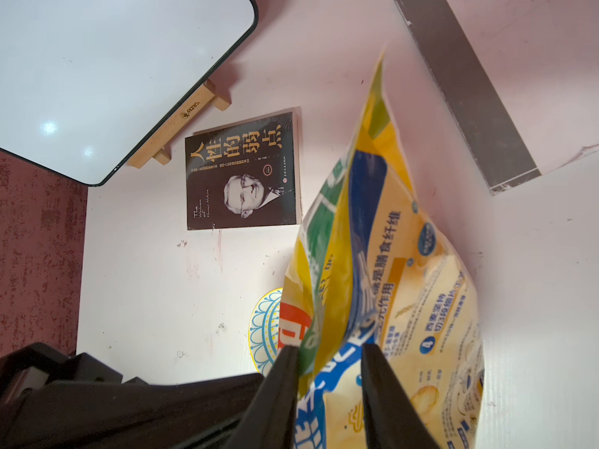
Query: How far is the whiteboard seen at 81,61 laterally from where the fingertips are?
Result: Probably 31 centimeters left.
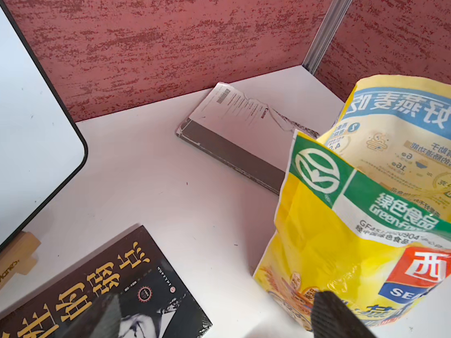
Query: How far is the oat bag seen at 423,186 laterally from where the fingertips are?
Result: Probably 18 centimeters right.
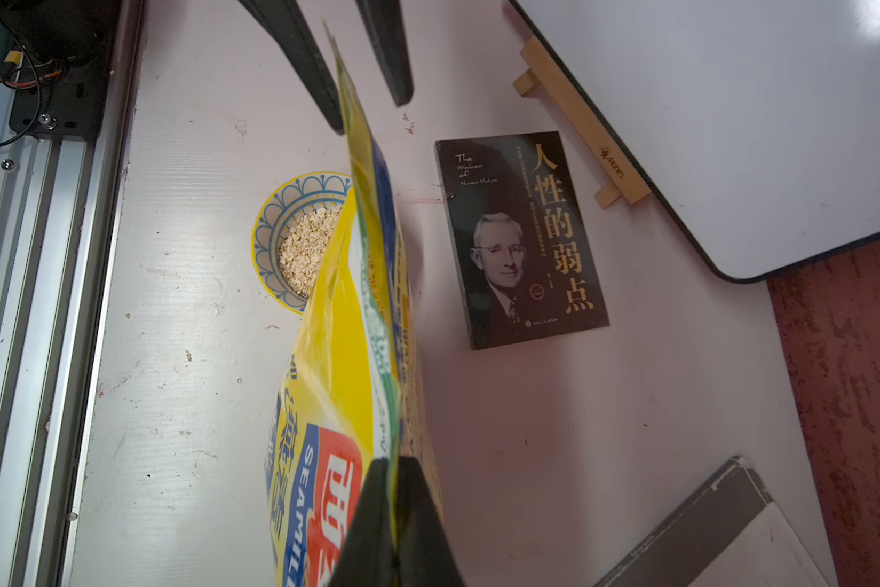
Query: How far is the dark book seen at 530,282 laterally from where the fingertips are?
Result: Probably 14 centimeters right.
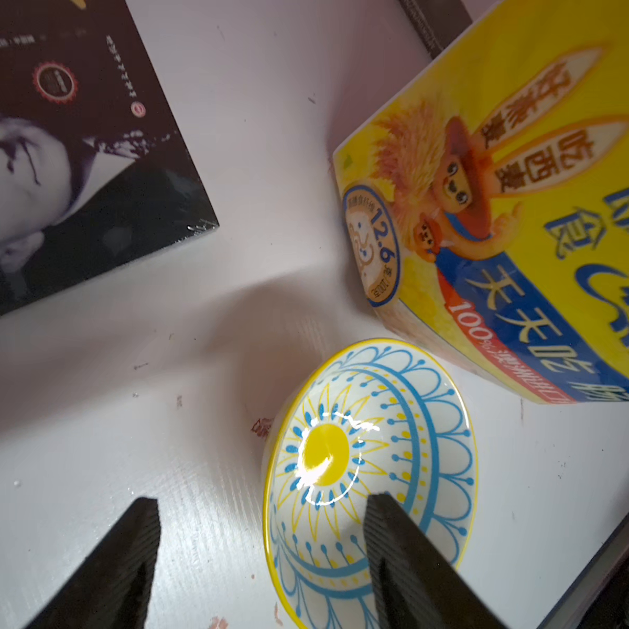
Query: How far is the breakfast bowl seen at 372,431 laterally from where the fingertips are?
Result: Probably 6 centimeters right.
